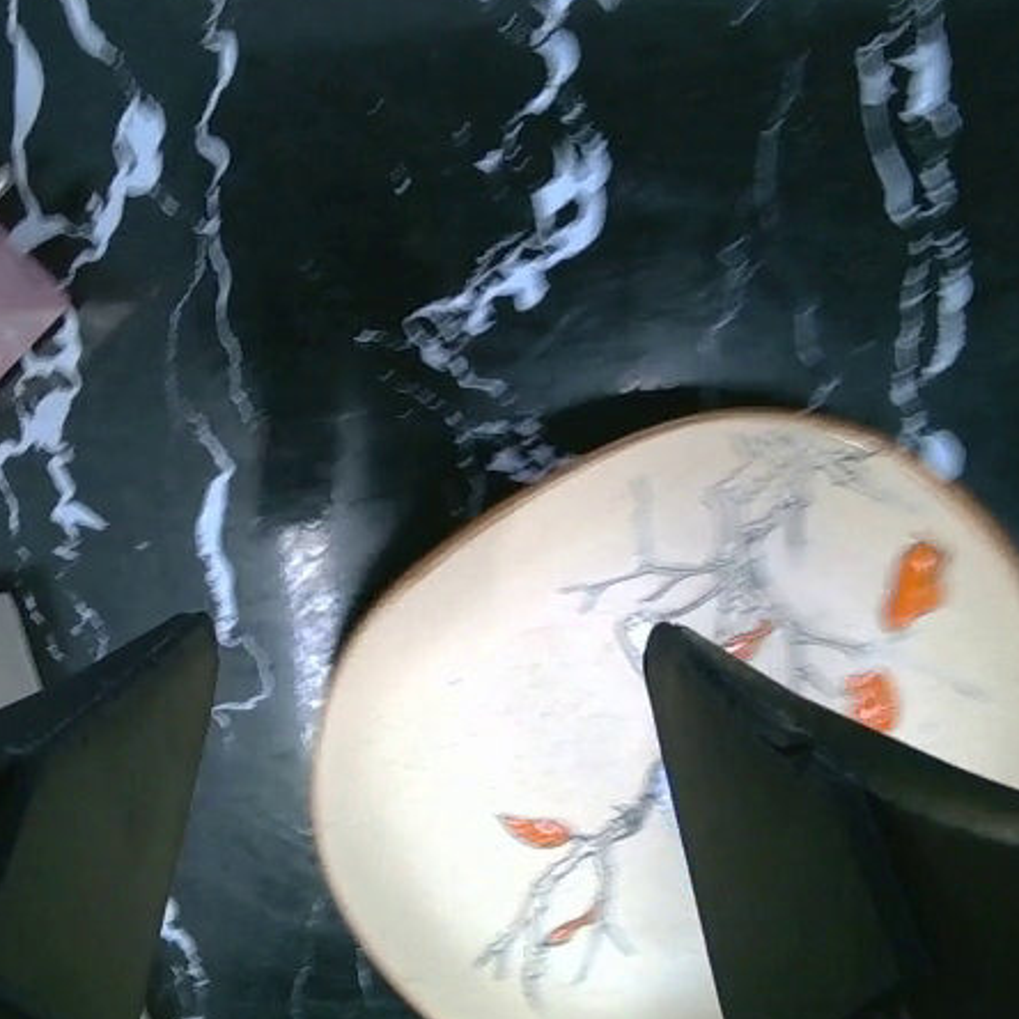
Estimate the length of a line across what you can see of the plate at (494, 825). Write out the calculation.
True size ~ 19.8 cm
Edge pixels: (382, 970), (967, 499)
Apparent size = sqrt((967 - 382)**2 + (970 - 499)**2) = 751 px
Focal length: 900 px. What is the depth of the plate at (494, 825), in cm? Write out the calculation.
Depth = focal length * true size / apparent size = 900 * 19.8 / 751 = 23.7 cm
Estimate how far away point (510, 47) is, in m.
0.213
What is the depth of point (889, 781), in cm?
8.1
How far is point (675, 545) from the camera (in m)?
0.235
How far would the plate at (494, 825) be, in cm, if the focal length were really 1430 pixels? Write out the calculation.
Depth = focal length * true size / apparent size = 1430 * 19.8 / 751 = 37.7 cm
